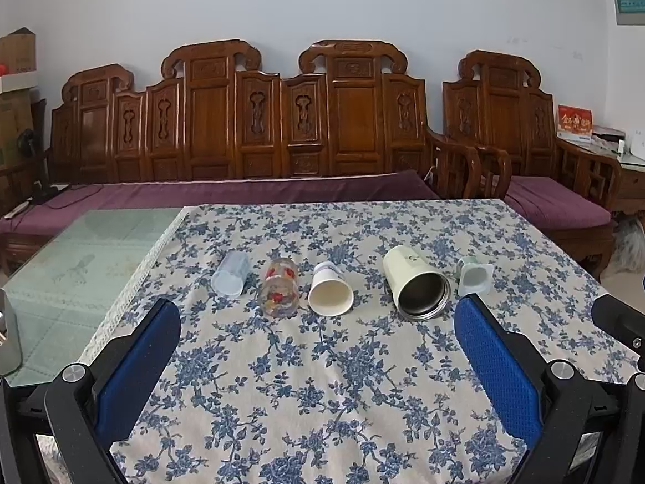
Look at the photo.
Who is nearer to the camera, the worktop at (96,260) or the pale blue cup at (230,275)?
pale blue cup

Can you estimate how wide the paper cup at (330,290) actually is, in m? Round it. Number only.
0.07

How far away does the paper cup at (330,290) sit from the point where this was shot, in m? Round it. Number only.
0.53

